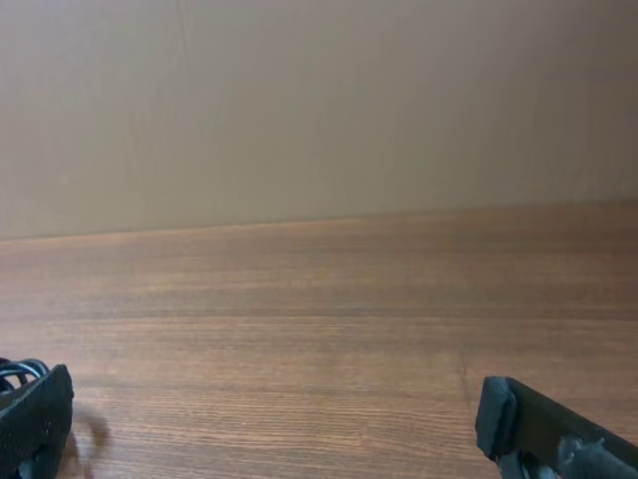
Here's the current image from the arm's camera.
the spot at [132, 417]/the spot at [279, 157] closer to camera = The spot at [132, 417].
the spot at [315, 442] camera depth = 299 mm.
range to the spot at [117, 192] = 645 mm.
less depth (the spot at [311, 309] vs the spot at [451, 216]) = The spot at [311, 309].
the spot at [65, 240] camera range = 669 mm.
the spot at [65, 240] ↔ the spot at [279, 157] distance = 382 mm.
